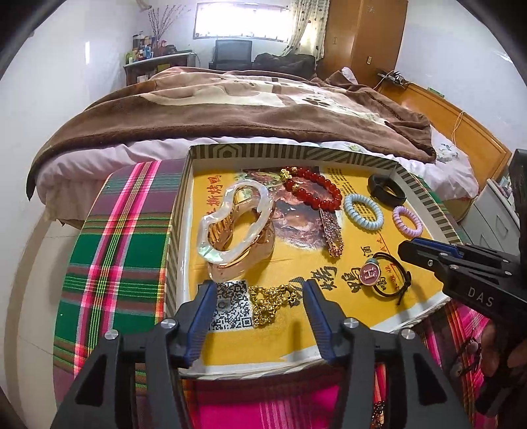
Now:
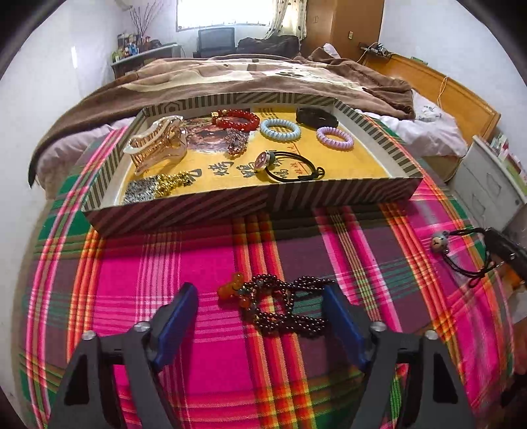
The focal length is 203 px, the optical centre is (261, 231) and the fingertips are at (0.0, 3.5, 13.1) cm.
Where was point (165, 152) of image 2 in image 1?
[257, 252]
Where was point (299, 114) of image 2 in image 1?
[375, 188]
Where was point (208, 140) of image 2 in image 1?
[293, 223]
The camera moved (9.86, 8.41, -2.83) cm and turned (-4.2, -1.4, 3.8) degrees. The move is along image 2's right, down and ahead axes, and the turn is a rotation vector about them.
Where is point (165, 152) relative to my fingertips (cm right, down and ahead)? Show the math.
Match in image 1: (257, 252)
Lens distortion: too large to triangulate
Depth by eye ≈ 17.8 cm
Right of the camera ≈ -9.8 cm
Down from the camera ≈ -7.9 cm
Offset = (right, down, depth) − fingertips = (-9.8, -7.9, 17.8) − (0.0, 3.5, 13.1) = (-9.8, -11.4, 4.7) cm
Between the fingers? no
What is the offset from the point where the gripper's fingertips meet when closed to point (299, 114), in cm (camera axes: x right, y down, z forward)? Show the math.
Match in image 1: (375, 188)
Lens distortion: too large to triangulate
Depth by eye ≈ 25.3 cm
Right of the camera ≈ 5.4 cm
Down from the camera ≈ -16.6 cm
Offset = (right, down, depth) − fingertips = (5.4, -16.6, 25.3) − (0.0, 3.5, 13.1) = (5.4, -20.1, 12.2) cm
Between the fingers? no
